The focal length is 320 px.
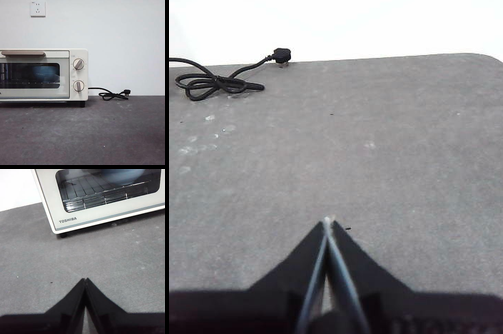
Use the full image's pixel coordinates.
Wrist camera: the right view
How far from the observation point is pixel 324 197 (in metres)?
0.330

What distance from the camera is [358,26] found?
2.266 ft

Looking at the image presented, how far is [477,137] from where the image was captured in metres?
0.427

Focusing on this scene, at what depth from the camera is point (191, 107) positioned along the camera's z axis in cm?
52.4

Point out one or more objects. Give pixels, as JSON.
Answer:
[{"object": "cord", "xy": [212, 83]}]

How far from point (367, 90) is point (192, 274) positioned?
16.70 inches

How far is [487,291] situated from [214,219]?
0.238 meters

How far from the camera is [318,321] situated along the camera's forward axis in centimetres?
9.9

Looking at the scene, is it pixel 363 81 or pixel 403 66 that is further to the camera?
pixel 403 66

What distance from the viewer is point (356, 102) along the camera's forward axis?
53.1 cm

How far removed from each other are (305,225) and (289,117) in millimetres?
235

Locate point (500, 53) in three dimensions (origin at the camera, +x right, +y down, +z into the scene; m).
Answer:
(0.376, -0.261, 0.748)

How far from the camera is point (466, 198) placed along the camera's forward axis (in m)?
0.327

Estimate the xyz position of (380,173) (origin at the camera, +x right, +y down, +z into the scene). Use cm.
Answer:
(5.0, 0.8, 36.3)

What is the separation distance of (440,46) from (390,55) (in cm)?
11.2

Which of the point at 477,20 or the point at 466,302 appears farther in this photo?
the point at 477,20

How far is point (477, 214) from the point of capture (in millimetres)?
307
